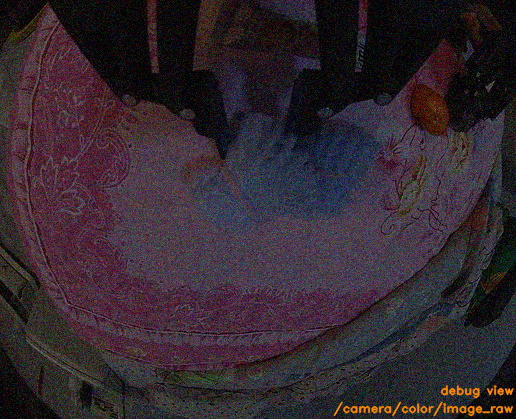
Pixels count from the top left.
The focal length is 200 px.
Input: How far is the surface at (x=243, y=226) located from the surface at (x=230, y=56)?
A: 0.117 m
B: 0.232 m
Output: A
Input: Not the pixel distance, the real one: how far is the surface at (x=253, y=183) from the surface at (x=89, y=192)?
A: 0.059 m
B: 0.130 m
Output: B
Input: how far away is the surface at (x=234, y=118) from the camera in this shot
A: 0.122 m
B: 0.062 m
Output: A
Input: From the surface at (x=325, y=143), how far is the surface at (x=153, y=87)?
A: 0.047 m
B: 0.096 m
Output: B
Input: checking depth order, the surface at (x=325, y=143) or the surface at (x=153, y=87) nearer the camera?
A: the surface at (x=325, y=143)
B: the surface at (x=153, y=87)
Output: B
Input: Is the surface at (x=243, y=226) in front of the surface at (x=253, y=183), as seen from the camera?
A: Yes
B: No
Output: B
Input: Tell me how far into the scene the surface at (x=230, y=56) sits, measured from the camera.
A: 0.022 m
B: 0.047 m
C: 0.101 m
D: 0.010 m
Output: C
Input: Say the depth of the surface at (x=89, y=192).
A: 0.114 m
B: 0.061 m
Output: A
